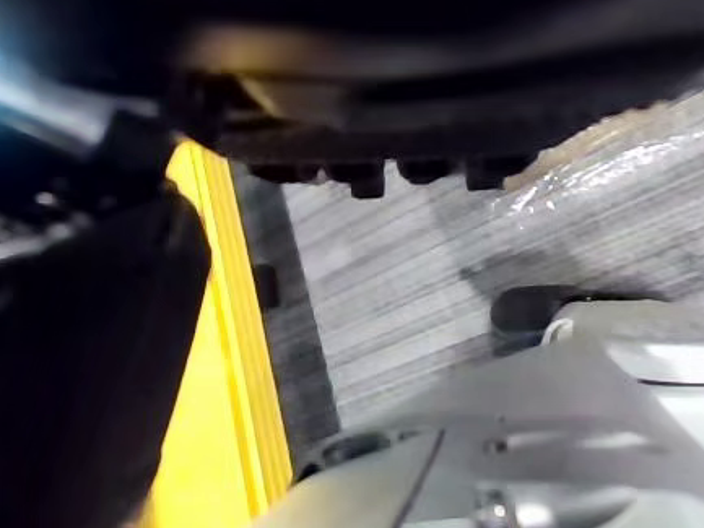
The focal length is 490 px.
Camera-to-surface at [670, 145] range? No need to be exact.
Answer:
It's 0.56 metres away.
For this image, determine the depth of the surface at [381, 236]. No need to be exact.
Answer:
0.70 metres or so.
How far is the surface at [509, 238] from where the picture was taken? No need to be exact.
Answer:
I'd say 0.62 metres.
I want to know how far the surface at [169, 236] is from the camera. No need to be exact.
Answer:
I'd say 0.06 metres.
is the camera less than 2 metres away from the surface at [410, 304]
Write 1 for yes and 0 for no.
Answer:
1
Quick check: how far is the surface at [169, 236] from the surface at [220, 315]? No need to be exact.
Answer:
roughly 0.50 metres
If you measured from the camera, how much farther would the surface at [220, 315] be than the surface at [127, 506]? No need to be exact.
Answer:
By about 0.48 metres.
